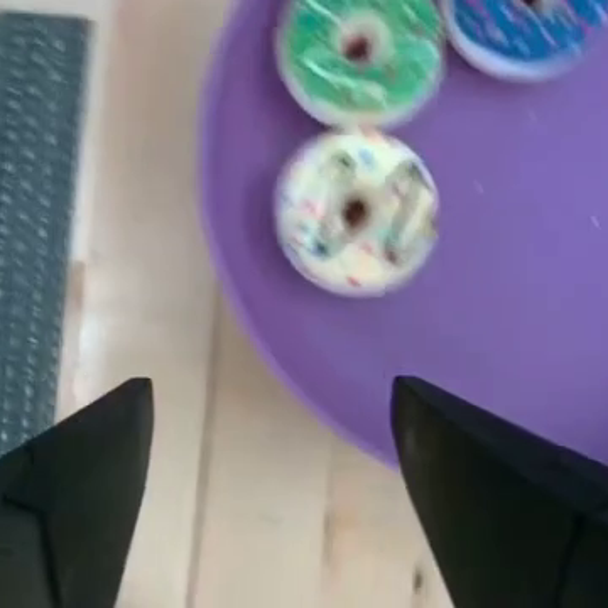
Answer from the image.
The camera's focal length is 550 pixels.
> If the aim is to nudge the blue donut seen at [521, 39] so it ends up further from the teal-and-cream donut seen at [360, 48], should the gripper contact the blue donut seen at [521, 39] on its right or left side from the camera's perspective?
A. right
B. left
B. left
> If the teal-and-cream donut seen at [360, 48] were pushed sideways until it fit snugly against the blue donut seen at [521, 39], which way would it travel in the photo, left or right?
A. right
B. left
A. right
